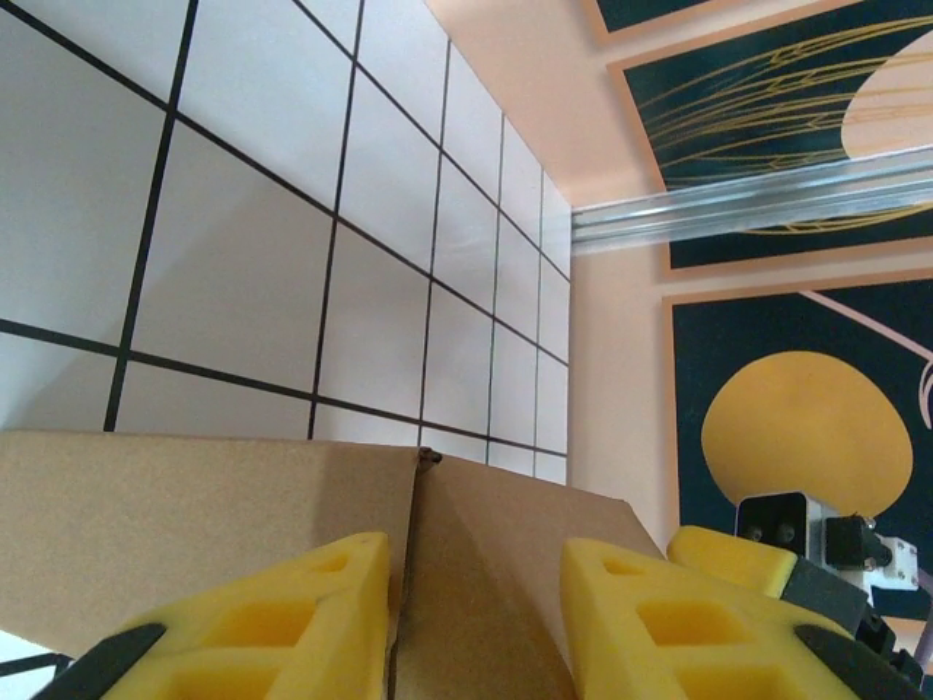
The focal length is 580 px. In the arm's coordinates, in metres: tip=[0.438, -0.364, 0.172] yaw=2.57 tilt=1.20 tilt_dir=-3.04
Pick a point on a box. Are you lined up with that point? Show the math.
Box: pixel (121, 525)
Going straight down, the gripper lands at: (214, 536)
Error right in the picture ≈ 0.001 m
Error up in the picture ≈ 0.000 m
Picture right, in the arm's axes = (cos(yaw), sin(yaw)) = (cos(2.57), sin(2.57)) = (-0.841, 0.541)
Picture up, in the arm's axes = (-sin(yaw), cos(yaw)) = (-0.541, -0.841)
Move = error right × picture right + error up × picture up = 0.001 × (-0.841, 0.541) + 0.000 × (-0.541, -0.841) = (-0.001, 0.001) m
Target = tip + move = (0.438, -0.364) + (-0.001, 0.001) = (0.437, -0.363) m
Distance to move = √((-0.001)² + 0.001²) = 0.001 m
Lined up (within 0.02 m)? 0.001 < 0.02, so yes
